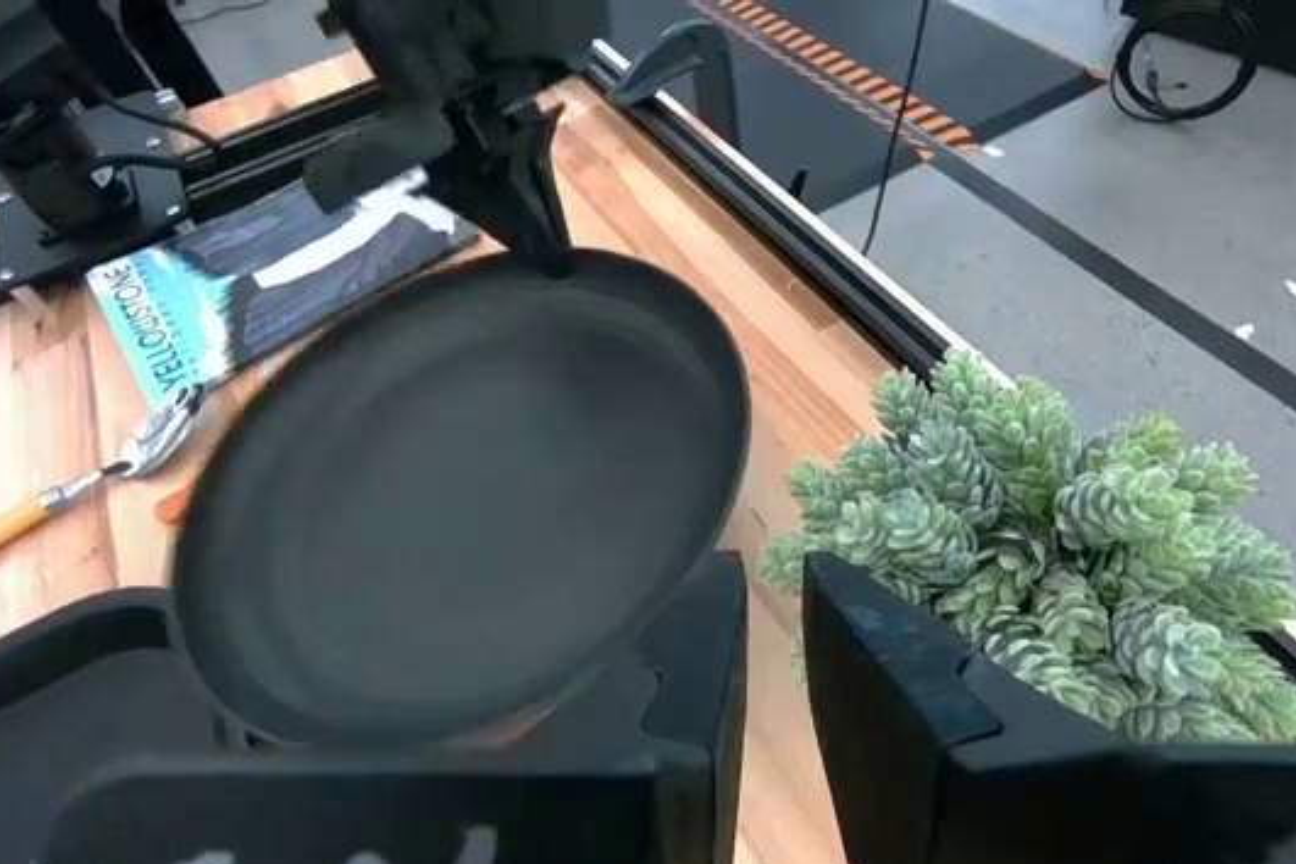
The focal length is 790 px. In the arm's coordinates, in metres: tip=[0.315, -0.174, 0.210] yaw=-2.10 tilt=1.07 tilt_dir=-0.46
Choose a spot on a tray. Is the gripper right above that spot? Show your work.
Tray: at (69, 696)
Spot straight below the gripper: below the picture
Gap right in the picture ≈ -0.320 m
Gap up in the picture ≈ 0.082 m
Picture right, in the arm's axes = (cos(yaw), sin(yaw)) = (cos(-2.10), sin(-2.10)) = (-0.505, -0.863)
Picture up, in the arm's axes = (-sin(yaw), cos(yaw)) = (0.863, -0.505)
Move = gap right · picture right + gap up · picture up = -0.320 · (-0.505, -0.863) + 0.082 · (0.863, -0.505) = (0.232, 0.235) m
Goal = tip + move = (0.315, -0.174) + (0.232, 0.235) = (0.547, 0.061) m
Distance to move = √(0.232² + 0.235²) = 0.330 m
Lined up (within 0.02 m)? 0.330 ≥ 0.02, so no
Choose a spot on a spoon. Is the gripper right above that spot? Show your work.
Spoon: at (157, 438)
Spot straight below the gripper: below the picture
Gap right in the picture ≈ -0.334 m
Gap up in the picture ≈ 0.220 m
Picture right, in the arm's axes = (cos(yaw), sin(yaw)) = (cos(-2.10), sin(-2.10)) = (-0.505, -0.863)
Picture up, in the arm's axes = (-sin(yaw), cos(yaw)) = (0.863, -0.505)
Move = gap right · picture right + gap up · picture up = -0.334 · (-0.505, -0.863) + 0.220 · (0.863, -0.505) = (0.359, 0.177) m
Goal = tip + move = (0.315, -0.174) + (0.359, 0.177) = (0.674, 0.003) m
Distance to move = √(0.359² + 0.177²) = 0.400 m
Lined up (within 0.02 m)? 0.400 ≥ 0.02, so no
